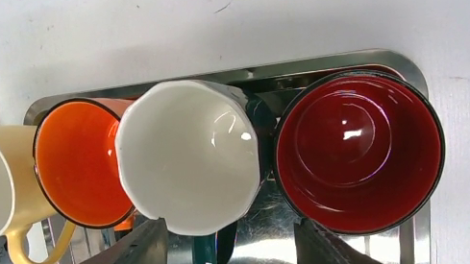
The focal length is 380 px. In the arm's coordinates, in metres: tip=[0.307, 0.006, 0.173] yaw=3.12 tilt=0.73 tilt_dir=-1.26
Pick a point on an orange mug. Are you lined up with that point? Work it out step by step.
Orange mug: at (74, 151)
Going straight down, the gripper lands at: (255, 201)
Offset right in the picture ≈ -0.156 m
Offset up in the picture ≈ 0.014 m
Picture right, in the arm's axes = (cos(yaw), sin(yaw)) = (cos(3.12), sin(3.12)) = (-1.000, 0.022)
Picture up, in the arm's axes = (-sin(yaw), cos(yaw)) = (-0.022, -1.000)
Move = offset right · picture right + offset up · picture up = -0.156 · (-1.000, 0.022) + 0.014 · (-0.022, -1.000) = (0.156, -0.017) m
Goal = tip + move = (0.307, 0.006) + (0.156, -0.017) = (0.463, -0.011) m
Distance to move = √(0.156² + (-0.017)²) = 0.157 m
Lined up (within 0.02 m)? 0.157 ≥ 0.02, so no
